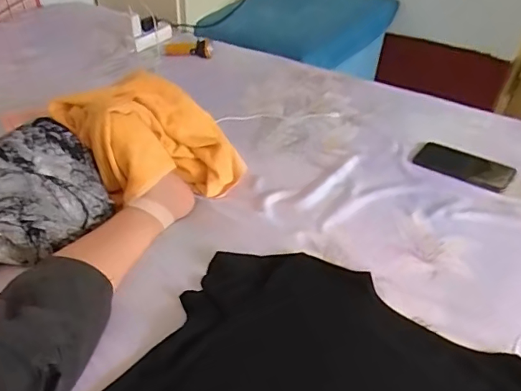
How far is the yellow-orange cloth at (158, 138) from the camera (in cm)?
81.1
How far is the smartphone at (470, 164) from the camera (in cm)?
82.8
